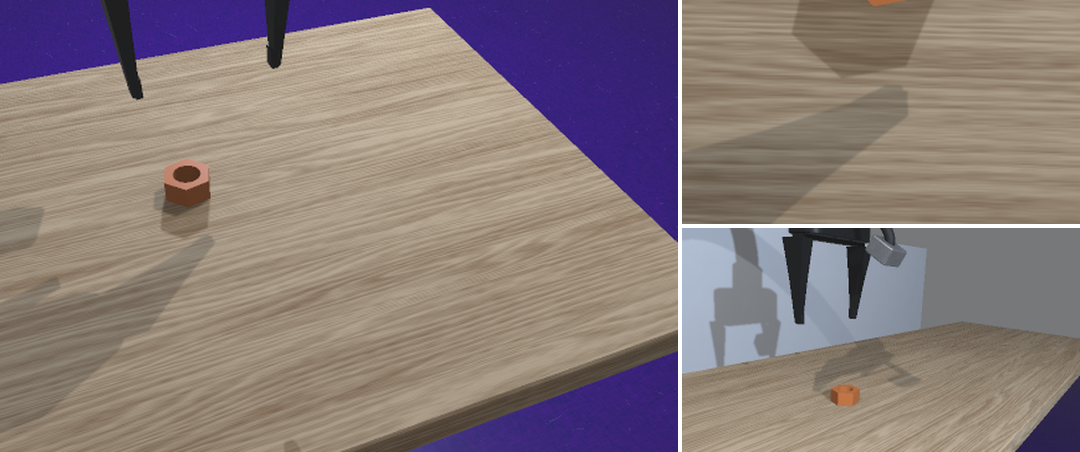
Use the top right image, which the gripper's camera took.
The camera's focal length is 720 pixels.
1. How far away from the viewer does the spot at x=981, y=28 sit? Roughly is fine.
24 cm
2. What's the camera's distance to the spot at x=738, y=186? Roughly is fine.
28 cm
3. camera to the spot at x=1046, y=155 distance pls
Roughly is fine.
26 cm
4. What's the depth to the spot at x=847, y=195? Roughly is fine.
28 cm
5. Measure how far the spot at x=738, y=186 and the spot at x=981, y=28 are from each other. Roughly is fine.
11 cm
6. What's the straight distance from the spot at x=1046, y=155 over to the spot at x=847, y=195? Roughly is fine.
8 cm
